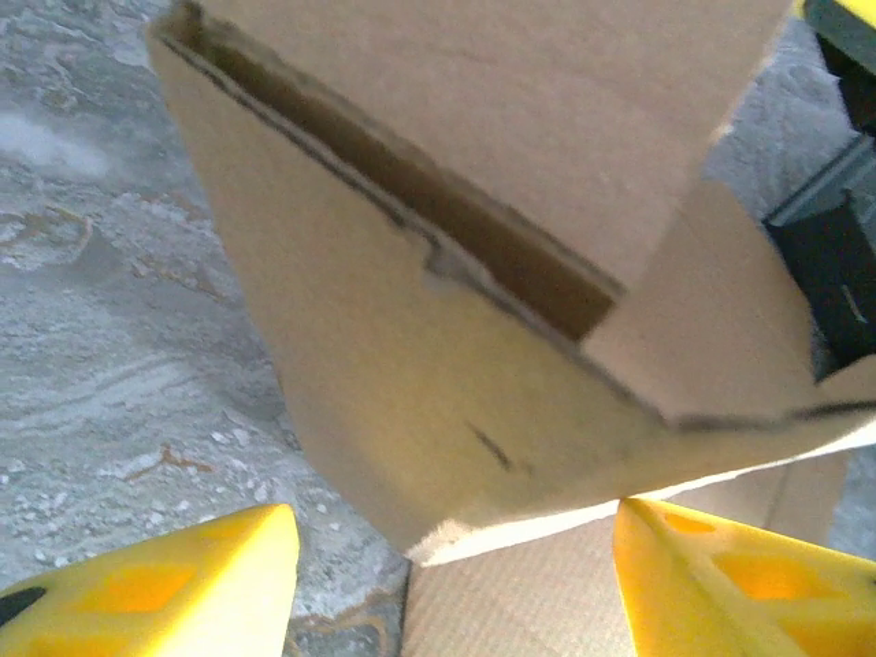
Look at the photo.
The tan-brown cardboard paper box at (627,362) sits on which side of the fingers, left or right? right
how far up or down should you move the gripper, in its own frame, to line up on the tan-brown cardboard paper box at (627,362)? 3.7 cm down
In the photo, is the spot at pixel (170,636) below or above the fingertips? below
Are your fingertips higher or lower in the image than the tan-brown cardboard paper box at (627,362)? lower
